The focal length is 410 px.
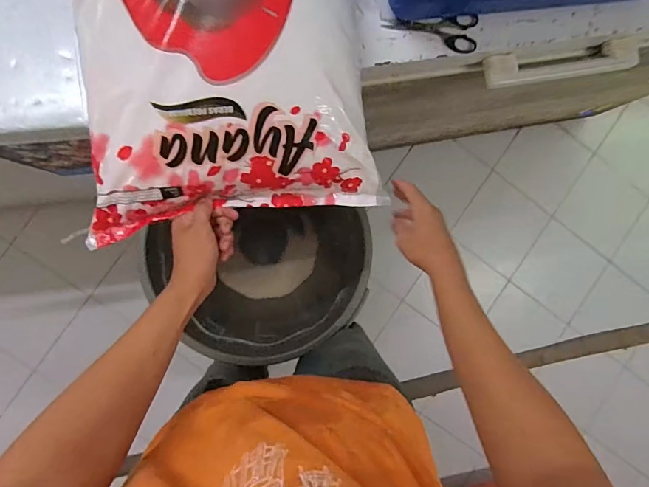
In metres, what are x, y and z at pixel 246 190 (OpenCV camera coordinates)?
(-0.107, -0.074, 0.570)

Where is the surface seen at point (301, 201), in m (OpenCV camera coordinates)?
(-0.034, -0.062, 0.610)

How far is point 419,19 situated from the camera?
2.065 feet

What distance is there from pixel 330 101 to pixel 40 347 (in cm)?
140.4

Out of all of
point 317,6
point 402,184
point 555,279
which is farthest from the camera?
point 555,279

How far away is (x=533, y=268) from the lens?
1.553 metres

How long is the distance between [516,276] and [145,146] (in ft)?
4.726

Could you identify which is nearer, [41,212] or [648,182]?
[41,212]

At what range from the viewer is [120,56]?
483mm

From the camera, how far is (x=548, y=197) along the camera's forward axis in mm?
1565

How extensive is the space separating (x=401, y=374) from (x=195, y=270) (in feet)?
3.800

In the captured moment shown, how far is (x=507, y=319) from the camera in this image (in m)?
1.571

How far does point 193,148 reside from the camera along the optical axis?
1.653ft

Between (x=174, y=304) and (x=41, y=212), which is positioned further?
(x=41, y=212)

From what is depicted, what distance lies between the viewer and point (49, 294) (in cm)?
138.8

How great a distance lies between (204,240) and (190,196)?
0.064 m

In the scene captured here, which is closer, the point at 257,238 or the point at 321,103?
the point at 321,103

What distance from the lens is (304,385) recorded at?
1.844ft

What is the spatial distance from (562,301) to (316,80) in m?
1.466

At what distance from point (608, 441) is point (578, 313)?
1.802 feet

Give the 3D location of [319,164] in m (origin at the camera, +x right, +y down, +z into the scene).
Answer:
(-0.007, -0.105, 0.551)

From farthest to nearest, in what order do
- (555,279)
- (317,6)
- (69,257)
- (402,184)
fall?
(555,279) > (69,257) > (402,184) > (317,6)

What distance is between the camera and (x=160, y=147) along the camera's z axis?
503 mm
